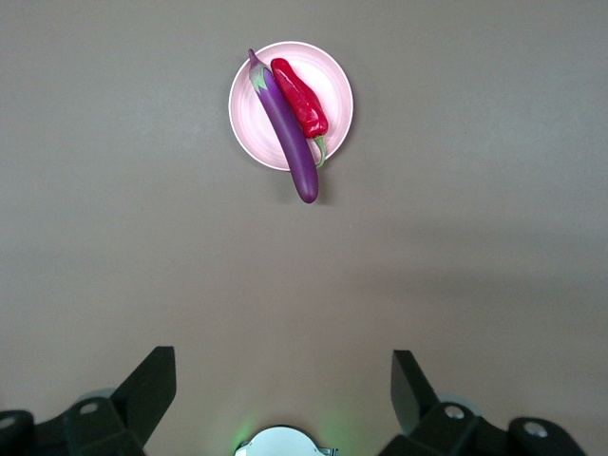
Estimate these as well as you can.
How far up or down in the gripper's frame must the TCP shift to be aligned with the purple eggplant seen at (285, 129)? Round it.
7 in up

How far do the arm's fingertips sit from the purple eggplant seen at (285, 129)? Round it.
18 in

